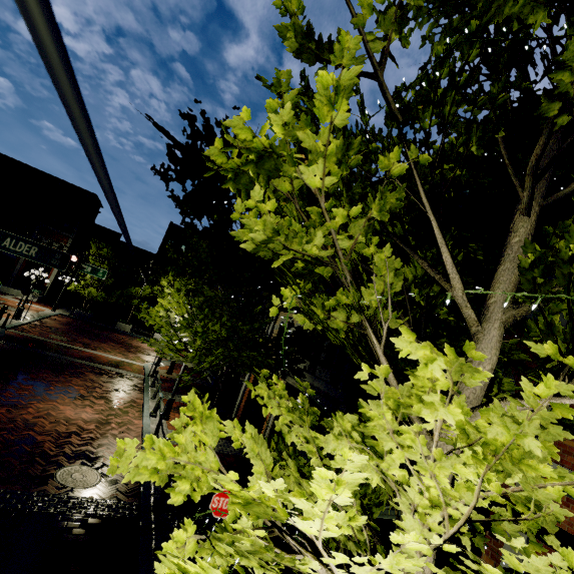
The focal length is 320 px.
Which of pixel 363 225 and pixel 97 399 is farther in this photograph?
pixel 97 399

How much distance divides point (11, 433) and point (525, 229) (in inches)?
483

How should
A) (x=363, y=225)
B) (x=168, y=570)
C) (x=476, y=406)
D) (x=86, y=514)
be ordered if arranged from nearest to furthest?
(x=168, y=570) → (x=363, y=225) → (x=476, y=406) → (x=86, y=514)

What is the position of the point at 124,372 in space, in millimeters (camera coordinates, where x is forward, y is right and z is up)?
(18586, -9184, -4795)

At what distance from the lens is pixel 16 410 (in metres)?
10.3

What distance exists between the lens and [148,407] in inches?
551

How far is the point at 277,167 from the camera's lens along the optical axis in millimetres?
1889

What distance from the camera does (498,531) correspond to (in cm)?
179

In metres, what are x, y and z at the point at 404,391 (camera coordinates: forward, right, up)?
(1.94, 0.71, -0.63)

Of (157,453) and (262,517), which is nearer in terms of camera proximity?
(262,517)

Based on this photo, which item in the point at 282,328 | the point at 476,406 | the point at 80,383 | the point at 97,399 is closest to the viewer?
the point at 476,406

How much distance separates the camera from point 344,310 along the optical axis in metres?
3.05

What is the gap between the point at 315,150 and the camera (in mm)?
1839

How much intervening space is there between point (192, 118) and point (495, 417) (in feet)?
28.1

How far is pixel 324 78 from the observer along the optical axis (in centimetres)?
162

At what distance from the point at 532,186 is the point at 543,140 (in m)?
0.36

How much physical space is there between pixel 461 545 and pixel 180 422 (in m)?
6.58

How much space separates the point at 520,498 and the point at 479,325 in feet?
4.75

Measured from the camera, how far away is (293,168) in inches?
74.7

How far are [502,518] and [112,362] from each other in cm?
2180

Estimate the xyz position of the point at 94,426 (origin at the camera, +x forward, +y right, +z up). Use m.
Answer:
(11.01, -6.41, -4.63)

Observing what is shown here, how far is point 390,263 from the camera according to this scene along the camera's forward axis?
9.33ft

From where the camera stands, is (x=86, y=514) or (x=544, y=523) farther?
(x=86, y=514)
